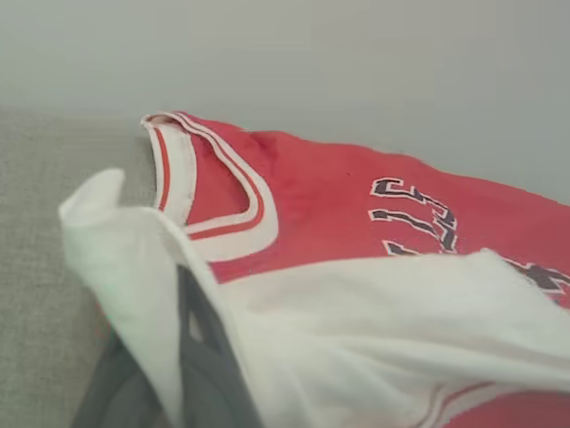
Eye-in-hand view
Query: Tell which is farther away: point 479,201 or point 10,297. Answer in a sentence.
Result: Point 479,201 is the farther one.
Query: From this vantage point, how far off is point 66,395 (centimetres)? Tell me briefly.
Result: About 14.6 centimeters.
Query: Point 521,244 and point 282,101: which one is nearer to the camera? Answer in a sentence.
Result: Point 521,244 is closer to the camera.
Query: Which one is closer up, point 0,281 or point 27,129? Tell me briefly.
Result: Point 0,281, it seems.
